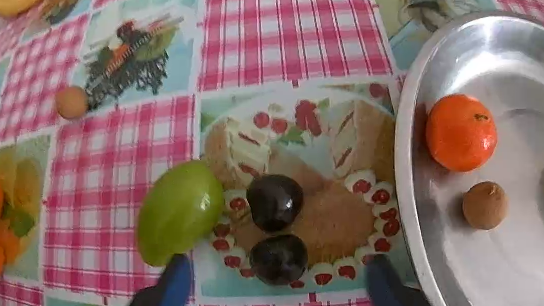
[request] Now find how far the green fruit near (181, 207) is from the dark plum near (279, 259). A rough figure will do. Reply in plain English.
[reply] 0.05 meters
